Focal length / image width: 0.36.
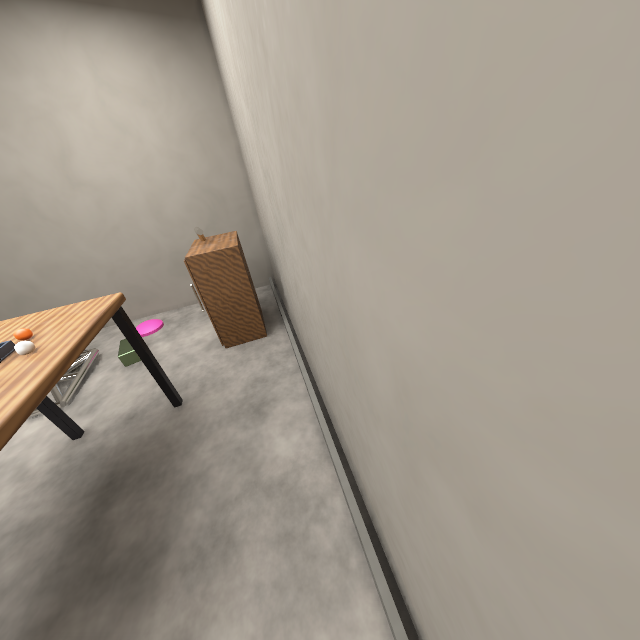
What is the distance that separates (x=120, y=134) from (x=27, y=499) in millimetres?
2630

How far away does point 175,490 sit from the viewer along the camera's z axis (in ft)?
4.016

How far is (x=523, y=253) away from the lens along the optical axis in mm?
143

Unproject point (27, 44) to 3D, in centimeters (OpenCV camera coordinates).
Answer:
(-206.6, -194.6, 180.5)

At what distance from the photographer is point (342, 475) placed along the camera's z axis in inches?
42.19

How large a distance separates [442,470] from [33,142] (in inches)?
133.17

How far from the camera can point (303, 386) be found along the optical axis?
65.40 inches

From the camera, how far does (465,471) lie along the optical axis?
0.861 feet

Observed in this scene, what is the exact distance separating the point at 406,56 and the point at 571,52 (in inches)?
4.80

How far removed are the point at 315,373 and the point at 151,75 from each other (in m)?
2.685

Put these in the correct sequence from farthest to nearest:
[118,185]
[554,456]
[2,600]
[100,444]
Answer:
1. [118,185]
2. [100,444]
3. [2,600]
4. [554,456]

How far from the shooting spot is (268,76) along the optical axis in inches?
23.12

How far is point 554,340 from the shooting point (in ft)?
0.460

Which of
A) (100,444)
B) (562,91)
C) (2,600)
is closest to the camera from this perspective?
(562,91)

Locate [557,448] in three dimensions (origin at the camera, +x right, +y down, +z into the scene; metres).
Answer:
(0.146, 0.079, 0.157)

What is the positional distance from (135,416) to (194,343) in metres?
0.762

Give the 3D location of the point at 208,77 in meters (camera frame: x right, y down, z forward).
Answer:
(-0.936, -2.036, 2.145)

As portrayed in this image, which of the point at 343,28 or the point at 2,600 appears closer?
the point at 343,28

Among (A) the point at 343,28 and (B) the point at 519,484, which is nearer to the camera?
(B) the point at 519,484

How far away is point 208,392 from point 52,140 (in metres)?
2.412

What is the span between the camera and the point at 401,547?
640 mm

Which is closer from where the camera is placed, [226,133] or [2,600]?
[2,600]

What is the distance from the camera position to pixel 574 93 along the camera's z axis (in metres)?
0.105
